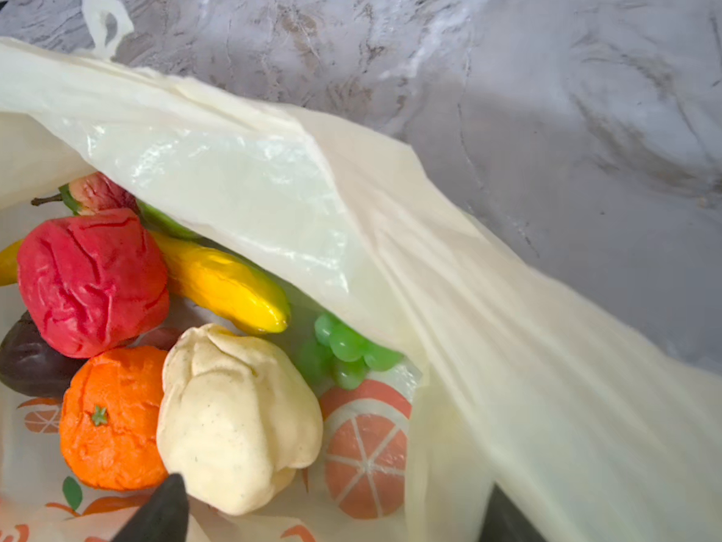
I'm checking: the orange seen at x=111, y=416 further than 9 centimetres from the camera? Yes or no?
yes
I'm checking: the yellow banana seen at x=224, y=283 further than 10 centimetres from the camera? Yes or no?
yes
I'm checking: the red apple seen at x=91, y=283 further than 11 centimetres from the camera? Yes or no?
yes
